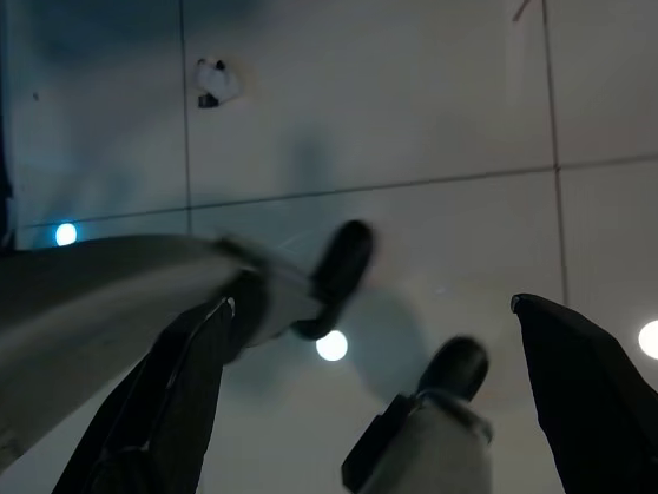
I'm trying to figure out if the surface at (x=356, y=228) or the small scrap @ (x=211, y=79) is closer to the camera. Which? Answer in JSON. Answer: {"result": "surface at (x=356, y=228)"}
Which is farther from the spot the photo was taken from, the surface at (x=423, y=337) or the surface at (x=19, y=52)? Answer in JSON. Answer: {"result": "surface at (x=19, y=52)"}
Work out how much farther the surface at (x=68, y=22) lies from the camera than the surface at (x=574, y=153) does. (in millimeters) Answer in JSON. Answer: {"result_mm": 356}
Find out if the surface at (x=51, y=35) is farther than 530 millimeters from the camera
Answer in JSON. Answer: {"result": true}
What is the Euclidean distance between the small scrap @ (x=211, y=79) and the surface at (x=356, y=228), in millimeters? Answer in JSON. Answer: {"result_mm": 364}
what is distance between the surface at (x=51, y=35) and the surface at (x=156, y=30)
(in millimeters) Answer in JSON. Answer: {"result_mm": 256}
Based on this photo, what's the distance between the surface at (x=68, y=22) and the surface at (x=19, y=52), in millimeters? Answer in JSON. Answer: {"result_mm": 132}
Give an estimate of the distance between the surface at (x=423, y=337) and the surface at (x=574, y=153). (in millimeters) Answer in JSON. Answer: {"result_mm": 308}
